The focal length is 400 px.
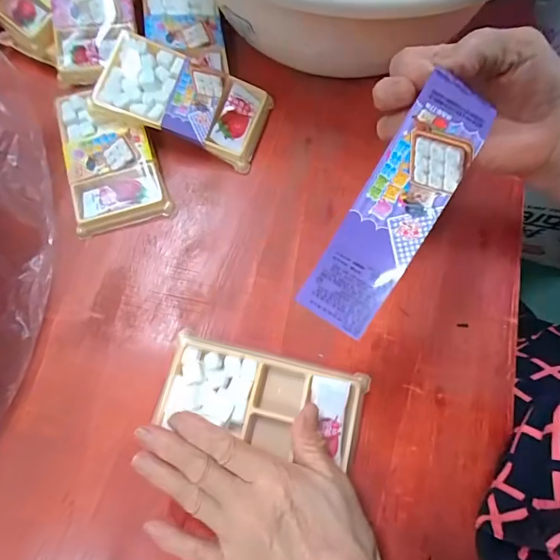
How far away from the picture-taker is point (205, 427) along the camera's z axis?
0.249 meters

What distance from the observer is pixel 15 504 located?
25.3 cm

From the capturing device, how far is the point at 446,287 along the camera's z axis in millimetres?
303

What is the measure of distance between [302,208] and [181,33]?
0.205m

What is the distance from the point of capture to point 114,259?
313 millimetres

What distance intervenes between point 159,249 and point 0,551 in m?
0.218

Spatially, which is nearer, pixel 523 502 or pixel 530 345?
pixel 523 502

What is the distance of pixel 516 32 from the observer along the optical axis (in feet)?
0.692

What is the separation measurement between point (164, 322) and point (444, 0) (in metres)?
0.277

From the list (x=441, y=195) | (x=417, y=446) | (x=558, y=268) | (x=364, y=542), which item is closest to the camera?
(x=441, y=195)

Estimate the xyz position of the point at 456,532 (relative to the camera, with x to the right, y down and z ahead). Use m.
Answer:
(0.112, 0.160, 0.252)

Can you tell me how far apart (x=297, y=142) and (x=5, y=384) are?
29.4cm

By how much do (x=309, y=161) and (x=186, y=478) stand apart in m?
0.261

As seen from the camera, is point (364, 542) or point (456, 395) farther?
point (456, 395)

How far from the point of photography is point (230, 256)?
0.313m

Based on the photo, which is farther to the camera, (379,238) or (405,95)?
(405,95)

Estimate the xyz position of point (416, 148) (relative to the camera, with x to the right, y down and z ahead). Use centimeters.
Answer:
(6.5, -6.2, 18.8)

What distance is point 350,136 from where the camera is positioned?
35.7 cm

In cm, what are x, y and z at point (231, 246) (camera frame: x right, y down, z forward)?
(-3.8, -2.7, 31.5)

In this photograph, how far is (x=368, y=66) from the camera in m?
0.335

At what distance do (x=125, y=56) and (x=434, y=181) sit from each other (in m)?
0.286

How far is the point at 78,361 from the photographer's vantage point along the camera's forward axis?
0.286 m

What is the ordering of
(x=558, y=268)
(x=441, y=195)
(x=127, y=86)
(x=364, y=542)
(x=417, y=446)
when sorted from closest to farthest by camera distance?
(x=441, y=195) < (x=364, y=542) < (x=417, y=446) < (x=127, y=86) < (x=558, y=268)
